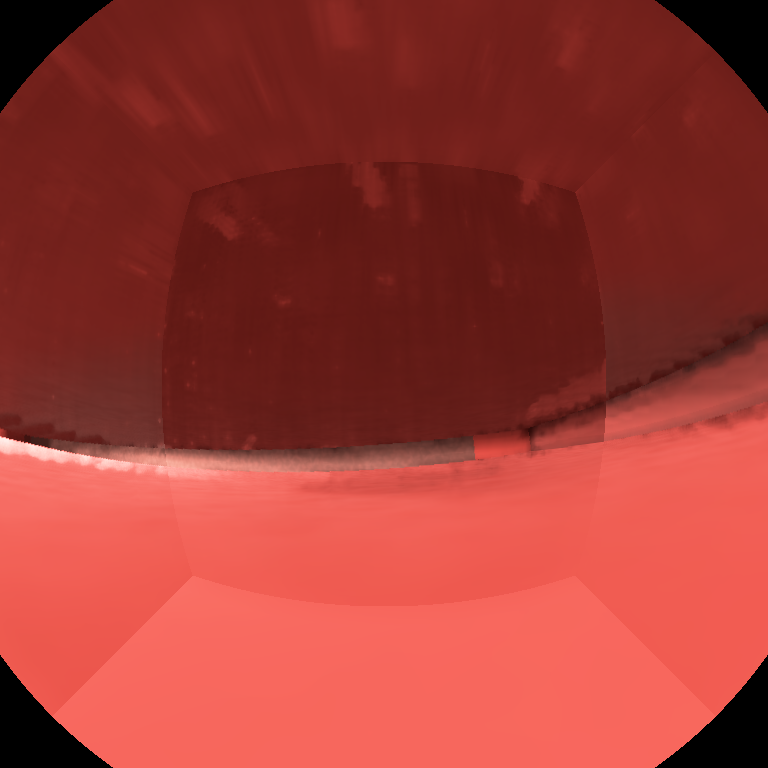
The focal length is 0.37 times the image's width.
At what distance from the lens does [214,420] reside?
2.662ft

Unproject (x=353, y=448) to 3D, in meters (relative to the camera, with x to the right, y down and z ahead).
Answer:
(-0.249, 0.527, 2.266)

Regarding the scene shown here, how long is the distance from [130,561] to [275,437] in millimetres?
1347

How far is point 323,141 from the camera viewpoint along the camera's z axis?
0.101 metres

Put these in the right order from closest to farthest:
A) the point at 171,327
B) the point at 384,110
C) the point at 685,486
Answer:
the point at 384,110 < the point at 685,486 < the point at 171,327

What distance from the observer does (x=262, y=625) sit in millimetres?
62

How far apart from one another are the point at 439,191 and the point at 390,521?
0.259 metres

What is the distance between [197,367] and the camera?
0.368 metres

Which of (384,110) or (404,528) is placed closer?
(384,110)

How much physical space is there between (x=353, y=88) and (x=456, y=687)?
0.660 feet

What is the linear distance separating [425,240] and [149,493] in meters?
0.515

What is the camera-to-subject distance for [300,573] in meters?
0.114

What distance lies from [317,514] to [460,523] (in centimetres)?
16.2

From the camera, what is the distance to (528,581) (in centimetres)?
8.2

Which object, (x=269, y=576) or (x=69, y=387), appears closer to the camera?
(x=269, y=576)

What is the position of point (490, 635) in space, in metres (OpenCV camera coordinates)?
(0.030, 0.071, 0.054)

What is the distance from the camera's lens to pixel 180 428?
97.5 centimetres

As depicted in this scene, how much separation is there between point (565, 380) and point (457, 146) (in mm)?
673

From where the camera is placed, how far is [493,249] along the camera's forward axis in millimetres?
189

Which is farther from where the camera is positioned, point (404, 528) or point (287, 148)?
point (404, 528)

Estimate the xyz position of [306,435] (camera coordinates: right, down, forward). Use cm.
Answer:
(-37.1, 24.7, 130.7)

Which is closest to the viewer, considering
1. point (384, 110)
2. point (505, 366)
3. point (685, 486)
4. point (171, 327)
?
point (384, 110)

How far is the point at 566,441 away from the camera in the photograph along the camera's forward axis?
153.6cm
